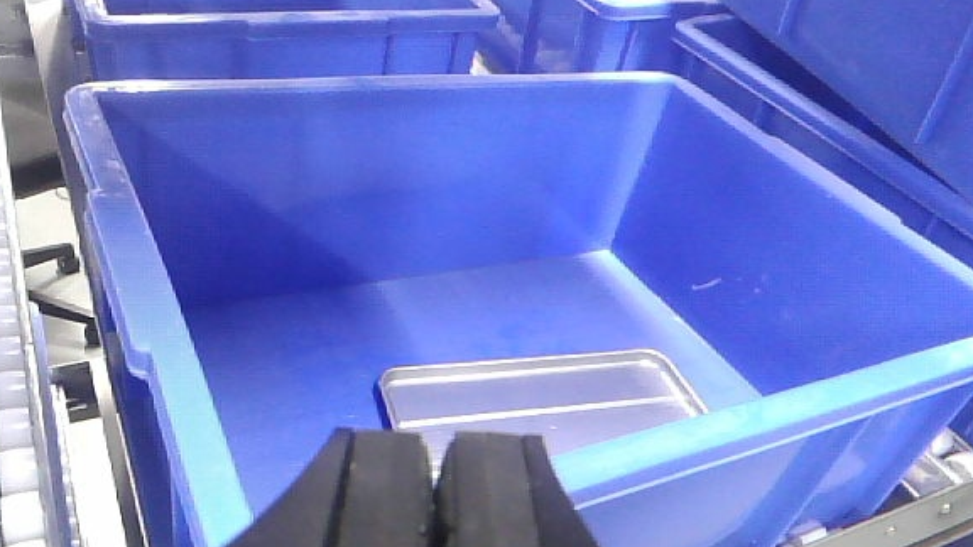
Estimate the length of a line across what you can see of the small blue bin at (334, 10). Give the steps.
Physical span ≈ 34.8 cm
Edge pixels: (71, 10), (495, 10)
Span in the image = 495 - 71 = 424 px
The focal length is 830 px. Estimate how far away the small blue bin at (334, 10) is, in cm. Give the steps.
Depth = focal length · physical span / span in the image = 830 · 34.8 / 424 = 68.1 cm
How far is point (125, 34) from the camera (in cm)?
60.5
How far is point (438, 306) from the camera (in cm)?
65.1
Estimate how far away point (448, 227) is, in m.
0.650
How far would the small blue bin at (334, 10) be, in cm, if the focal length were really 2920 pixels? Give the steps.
Depth = focal length · physical span / span in the image = 2920 · 34.8 / 424 = 239.7 cm
